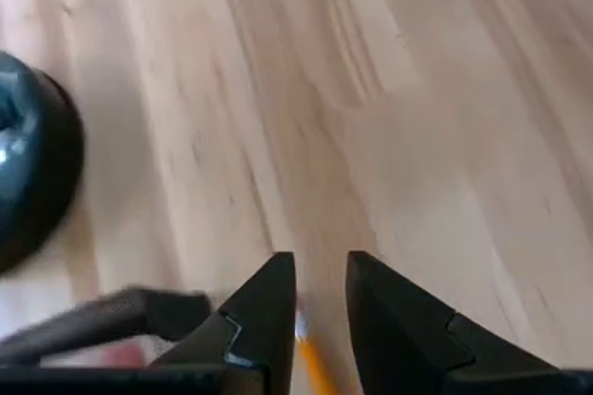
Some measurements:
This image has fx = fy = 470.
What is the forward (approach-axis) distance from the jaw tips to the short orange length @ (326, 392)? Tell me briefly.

About 2.0 inches.

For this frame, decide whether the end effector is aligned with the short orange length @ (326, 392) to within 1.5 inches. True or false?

false

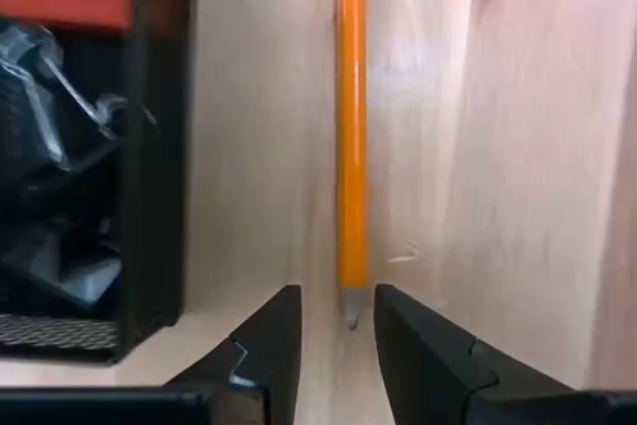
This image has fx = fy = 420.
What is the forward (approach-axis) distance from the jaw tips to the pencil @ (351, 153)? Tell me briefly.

About 0.6 inches.

